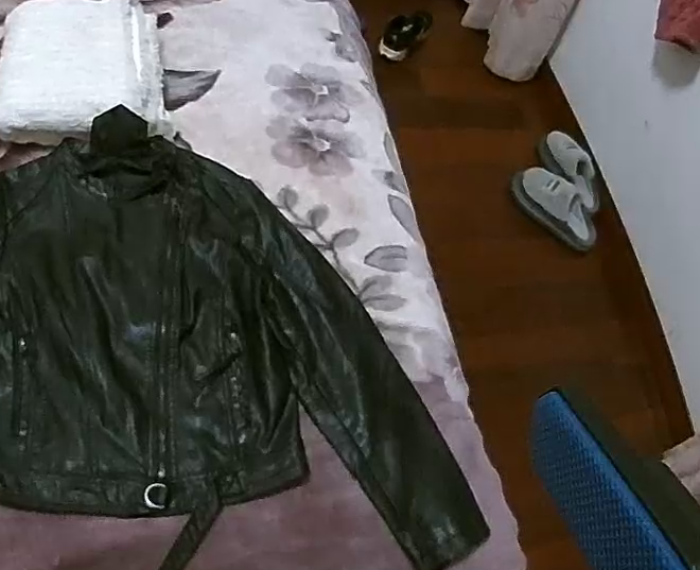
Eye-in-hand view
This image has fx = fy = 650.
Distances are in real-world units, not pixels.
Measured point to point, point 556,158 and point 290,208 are thirty-six inches apart.
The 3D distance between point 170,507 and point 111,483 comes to two inches.
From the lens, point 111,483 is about twenty-two inches away.
